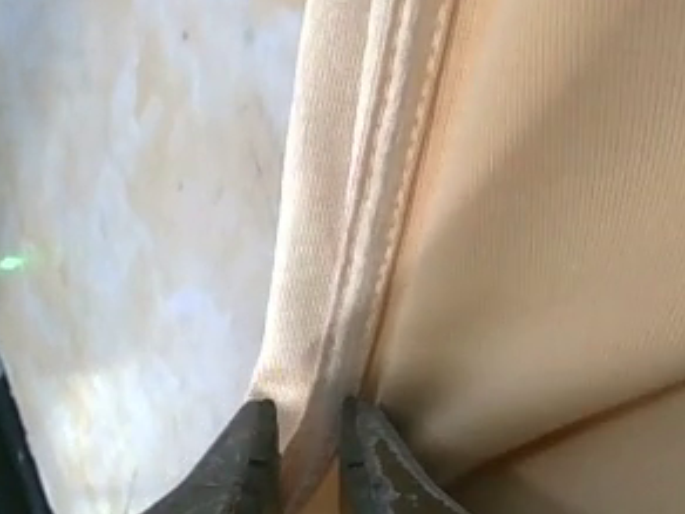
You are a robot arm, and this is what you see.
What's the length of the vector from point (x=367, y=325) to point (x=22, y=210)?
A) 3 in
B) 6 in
B
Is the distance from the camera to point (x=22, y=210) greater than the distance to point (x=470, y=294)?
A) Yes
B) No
A
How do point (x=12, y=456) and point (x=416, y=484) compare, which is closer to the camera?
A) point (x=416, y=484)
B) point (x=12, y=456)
A
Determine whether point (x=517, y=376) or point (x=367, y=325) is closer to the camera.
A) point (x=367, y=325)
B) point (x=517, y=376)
B
